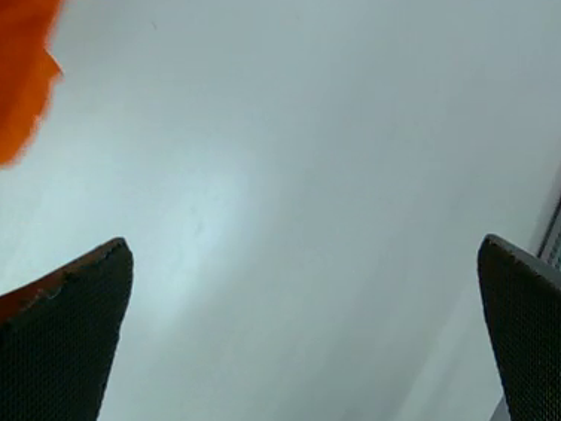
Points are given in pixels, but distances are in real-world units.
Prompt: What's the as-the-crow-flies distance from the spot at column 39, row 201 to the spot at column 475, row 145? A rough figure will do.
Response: 43 centimetres

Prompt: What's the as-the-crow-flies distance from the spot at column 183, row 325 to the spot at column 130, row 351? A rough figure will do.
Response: 4 centimetres

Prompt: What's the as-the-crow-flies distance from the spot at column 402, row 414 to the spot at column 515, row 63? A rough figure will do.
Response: 45 centimetres

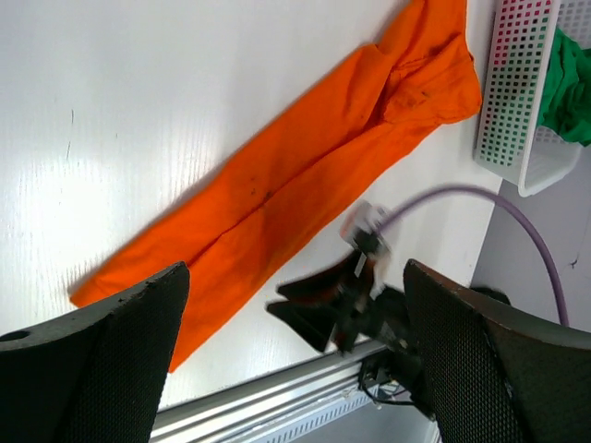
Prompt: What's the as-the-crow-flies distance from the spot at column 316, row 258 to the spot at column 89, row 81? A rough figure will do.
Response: 33 centimetres

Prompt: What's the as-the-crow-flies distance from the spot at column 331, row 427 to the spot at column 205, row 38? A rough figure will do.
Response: 65 centimetres

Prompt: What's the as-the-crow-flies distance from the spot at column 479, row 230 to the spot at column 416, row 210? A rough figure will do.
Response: 26 centimetres

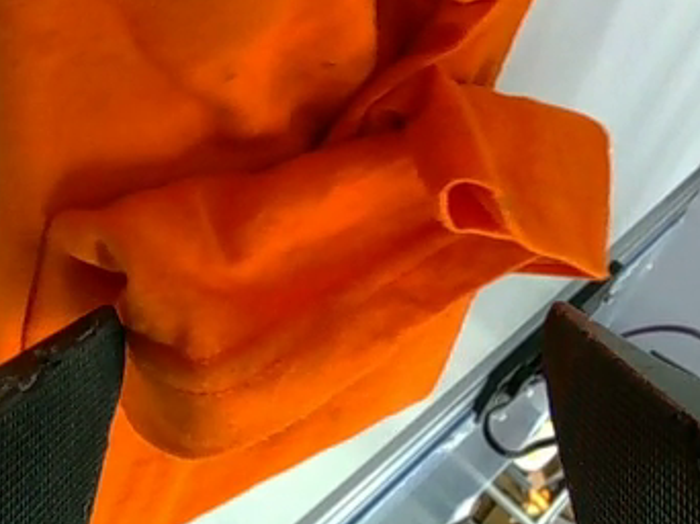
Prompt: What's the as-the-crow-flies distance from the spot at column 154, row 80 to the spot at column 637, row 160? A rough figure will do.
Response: 46 centimetres

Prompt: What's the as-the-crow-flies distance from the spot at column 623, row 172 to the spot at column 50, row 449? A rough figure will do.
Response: 47 centimetres

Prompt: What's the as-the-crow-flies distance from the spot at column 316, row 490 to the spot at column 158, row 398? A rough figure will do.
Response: 31 centimetres

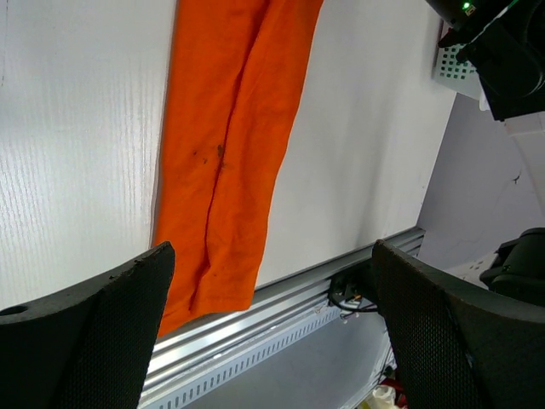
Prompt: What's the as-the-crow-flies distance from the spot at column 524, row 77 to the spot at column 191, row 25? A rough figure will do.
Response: 26 centimetres

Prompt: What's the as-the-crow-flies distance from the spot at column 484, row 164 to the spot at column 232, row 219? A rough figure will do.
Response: 67 centimetres

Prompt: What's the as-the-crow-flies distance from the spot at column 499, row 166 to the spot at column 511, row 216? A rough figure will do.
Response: 12 centimetres

